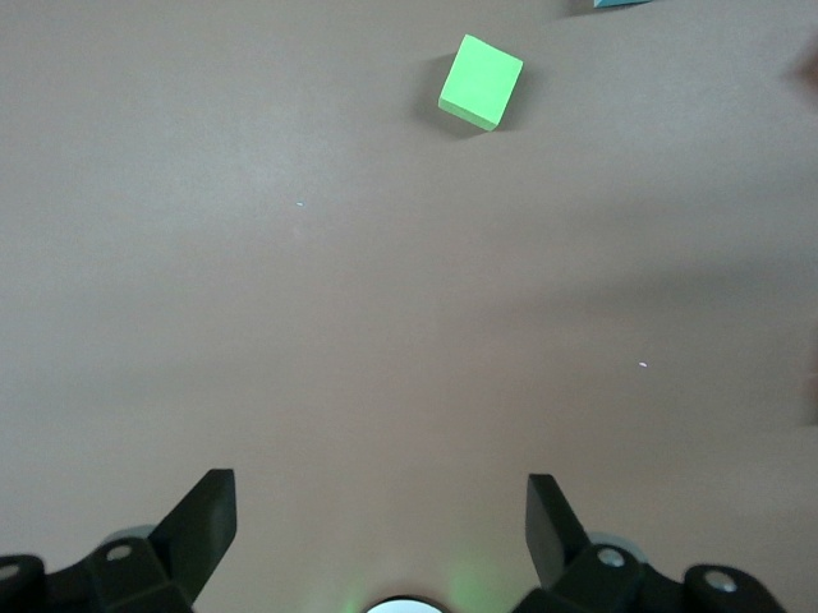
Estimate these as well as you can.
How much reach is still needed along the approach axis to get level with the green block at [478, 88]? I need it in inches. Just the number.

12.4

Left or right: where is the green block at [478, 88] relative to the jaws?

right

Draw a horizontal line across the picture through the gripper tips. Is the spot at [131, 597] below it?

yes

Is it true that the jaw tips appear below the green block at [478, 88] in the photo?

yes

